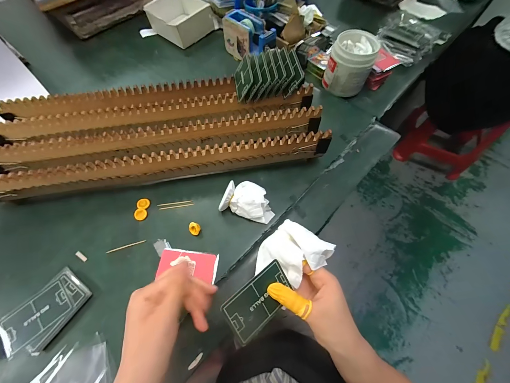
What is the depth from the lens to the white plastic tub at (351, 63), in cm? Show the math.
Edge pixels: (363, 30), (336, 96)
Physical size across the view ≈ 16.2 cm
Size in pixels = √((363 − 336)² + (96 − 30)²) = 71 px
Focal length ≈ 220 px
Distance = focal length × physical size ÷ size in pixels = 220 × 16.2 ÷ 71 = 50.2 cm
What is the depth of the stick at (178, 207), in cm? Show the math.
Edge pixels: (159, 209), (194, 204)
Physical size across the view ≈ 6.4 cm
Size in pixels = √((194 − 159)² + (209 − 204)²) = 35 px
Distance = focal length × physical size ÷ size in pixels = 220 × 6.4 ÷ 35 = 40.2 cm
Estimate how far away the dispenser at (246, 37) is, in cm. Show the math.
Edge pixels: (223, 33), (276, 33)
Physical size across the view ≈ 12.8 cm
Size in pixels = 276 − 223 = 53 px
Distance = focal length × physical size ÷ size in pixels = 220 × 12.8 ÷ 53 = 53.1 cm
